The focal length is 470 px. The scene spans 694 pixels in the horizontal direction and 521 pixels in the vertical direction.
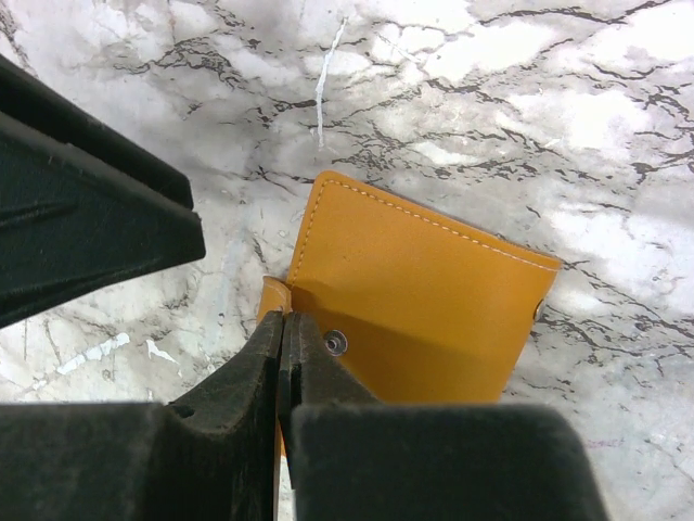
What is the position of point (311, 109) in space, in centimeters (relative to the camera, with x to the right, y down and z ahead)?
(-1.3, -5.4, 16.8)

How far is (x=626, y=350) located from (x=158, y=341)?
0.183 m

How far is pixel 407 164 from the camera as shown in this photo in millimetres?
159

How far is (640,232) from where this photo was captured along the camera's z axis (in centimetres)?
13.8

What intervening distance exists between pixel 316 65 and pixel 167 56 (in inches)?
2.69

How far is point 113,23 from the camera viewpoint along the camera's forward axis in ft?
0.643

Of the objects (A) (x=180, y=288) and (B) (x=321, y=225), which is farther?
(A) (x=180, y=288)

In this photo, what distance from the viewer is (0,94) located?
12.1 centimetres

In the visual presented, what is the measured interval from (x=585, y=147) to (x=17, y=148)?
14.6cm

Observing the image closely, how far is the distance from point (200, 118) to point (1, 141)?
0.099 meters

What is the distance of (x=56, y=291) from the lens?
0.113 meters

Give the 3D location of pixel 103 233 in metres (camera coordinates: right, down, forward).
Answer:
(-0.061, -0.007, 0.114)

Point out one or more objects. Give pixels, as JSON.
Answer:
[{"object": "small stud", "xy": [336, 343]}]

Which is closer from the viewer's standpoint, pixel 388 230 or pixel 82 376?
pixel 388 230

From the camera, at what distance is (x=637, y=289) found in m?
0.140

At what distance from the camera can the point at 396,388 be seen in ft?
0.488

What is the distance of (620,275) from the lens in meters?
0.141

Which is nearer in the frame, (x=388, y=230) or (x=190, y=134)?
(x=388, y=230)
